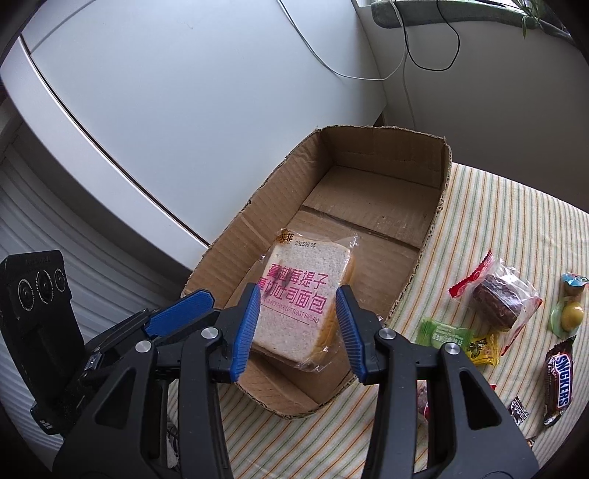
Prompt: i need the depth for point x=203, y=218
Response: Approx. 10.8 in.

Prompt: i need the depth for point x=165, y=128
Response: Approx. 7.9 in.

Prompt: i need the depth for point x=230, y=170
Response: Approx. 11.2 in.

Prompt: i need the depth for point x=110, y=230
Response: Approx. 10.9 in.

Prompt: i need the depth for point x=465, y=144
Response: Approx. 18.7 in.

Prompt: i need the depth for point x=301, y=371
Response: Approx. 6.6 in.

